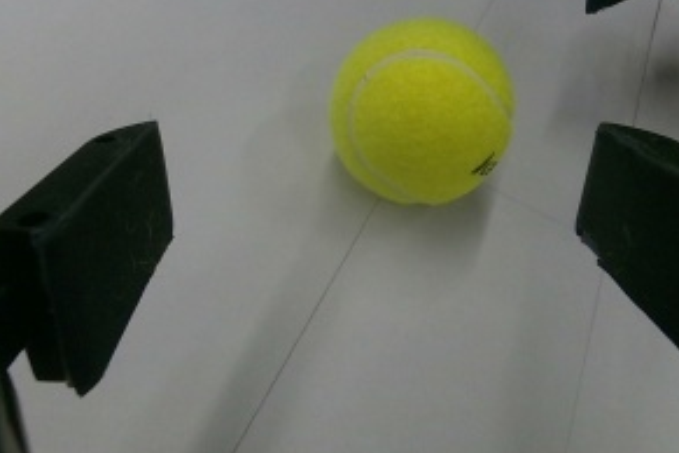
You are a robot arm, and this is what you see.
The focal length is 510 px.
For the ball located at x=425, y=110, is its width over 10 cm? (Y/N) N
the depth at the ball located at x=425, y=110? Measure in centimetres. ~15 cm
